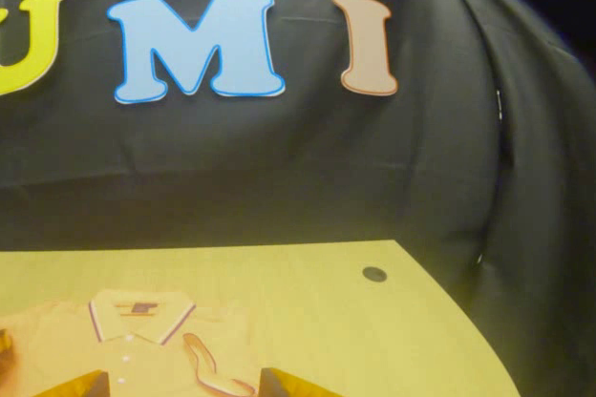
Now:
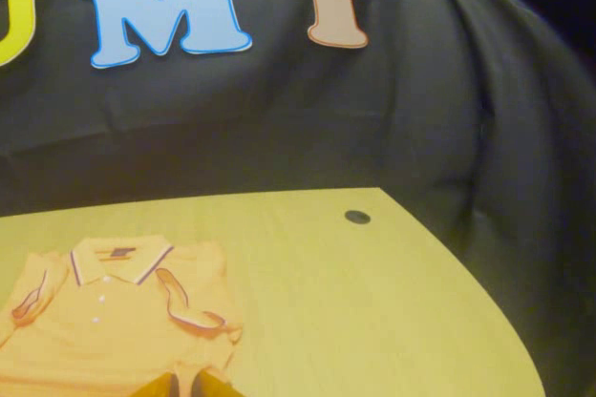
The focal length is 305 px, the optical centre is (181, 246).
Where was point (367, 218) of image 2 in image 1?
[383, 275]
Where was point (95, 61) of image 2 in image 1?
[120, 95]
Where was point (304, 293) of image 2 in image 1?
[324, 357]
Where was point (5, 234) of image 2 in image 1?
[15, 272]
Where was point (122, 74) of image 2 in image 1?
[147, 112]
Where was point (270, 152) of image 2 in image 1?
[293, 202]
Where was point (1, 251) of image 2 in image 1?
[11, 291]
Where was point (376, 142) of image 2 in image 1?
[396, 194]
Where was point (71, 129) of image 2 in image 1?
[89, 166]
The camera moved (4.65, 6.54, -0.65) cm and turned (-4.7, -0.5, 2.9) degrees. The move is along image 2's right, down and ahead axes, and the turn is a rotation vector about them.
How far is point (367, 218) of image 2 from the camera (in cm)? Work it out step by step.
Match in image 1: (383, 275)
Lens distortion: too large to triangulate
Estimated depth ≈ 53.2 cm
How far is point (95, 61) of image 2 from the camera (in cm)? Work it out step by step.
Match in image 1: (120, 95)
Lens distortion: too large to triangulate
Estimated depth ≈ 53.2 cm
